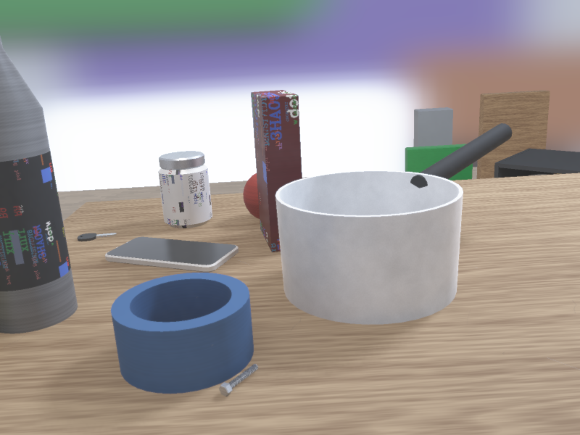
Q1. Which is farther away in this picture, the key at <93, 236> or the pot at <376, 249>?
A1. the key

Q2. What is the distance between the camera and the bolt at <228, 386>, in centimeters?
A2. about 38 centimeters

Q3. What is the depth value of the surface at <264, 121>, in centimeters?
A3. about 61 centimeters

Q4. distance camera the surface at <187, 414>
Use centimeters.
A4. about 37 centimeters

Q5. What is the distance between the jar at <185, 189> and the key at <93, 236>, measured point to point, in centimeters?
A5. about 13 centimeters

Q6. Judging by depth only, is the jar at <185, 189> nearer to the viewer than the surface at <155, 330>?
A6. no

